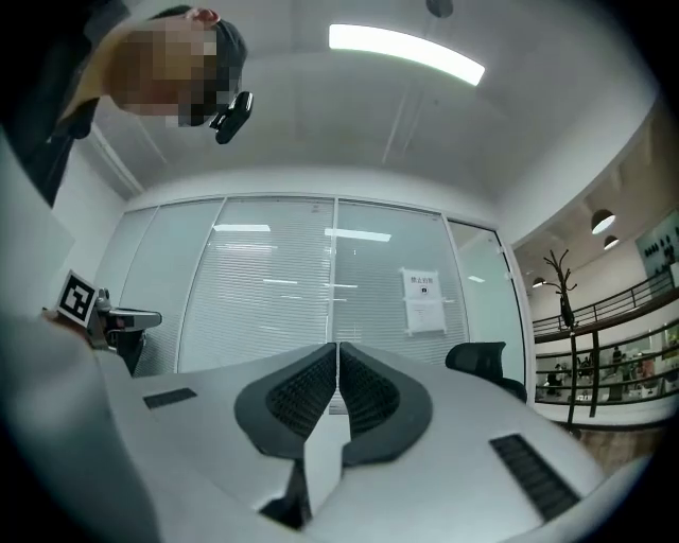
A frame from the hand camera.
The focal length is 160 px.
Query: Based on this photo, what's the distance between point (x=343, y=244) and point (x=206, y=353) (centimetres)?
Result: approx. 122.2 centimetres
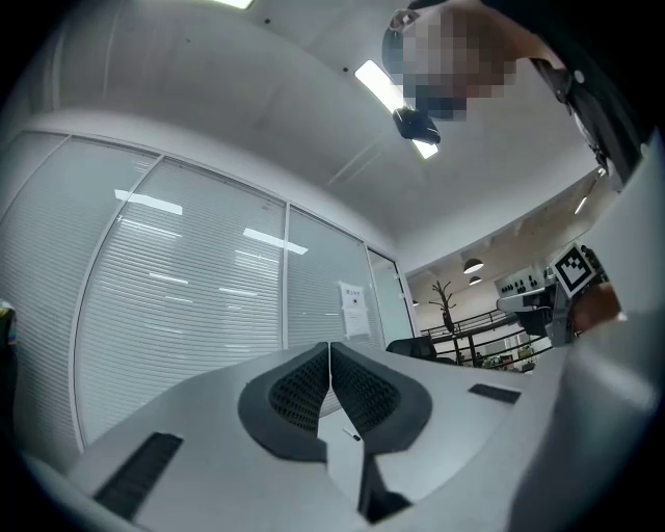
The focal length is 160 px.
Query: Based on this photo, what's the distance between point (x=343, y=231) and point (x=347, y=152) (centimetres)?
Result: approx. 124.2 centimetres
